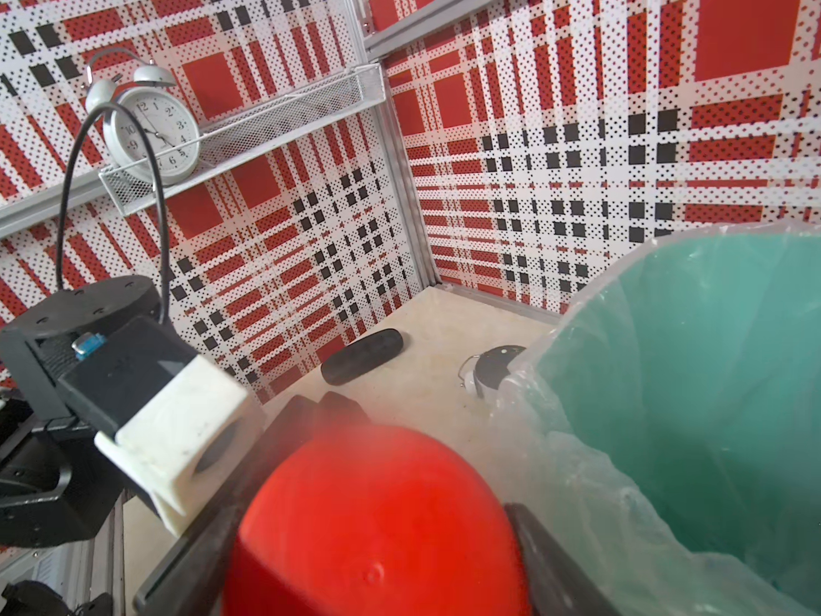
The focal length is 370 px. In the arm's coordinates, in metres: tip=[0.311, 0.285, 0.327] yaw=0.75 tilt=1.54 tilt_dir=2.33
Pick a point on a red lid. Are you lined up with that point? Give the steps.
Red lid: pixel (376, 555)
Spot straight below the gripper: (372, 540)
Gap right in the image ~ 0.006 m
Gap up in the image ~ -0.016 m
Image right, in the arm's axes = (cos(yaw), sin(yaw)) = (cos(0.75), sin(0.75)) = (0.732, 0.682)
Image up, in the arm's axes = (-sin(yaw), cos(yaw)) = (-0.682, 0.732)
Move = gap right * image right + gap up * image up = 0.006 * (0.732, 0.682) + (-0.016) * (-0.682, 0.732) = (0.015, -0.008) m
Target = tip + move = (0.311, 0.285) + (0.015, -0.008) = (0.326, 0.277) m
Length of the move = sqrt(0.015**2 + (-0.008)**2) = 0.017 m
Lined up (within 0.02 m)? 0.017 < 0.02, so yes
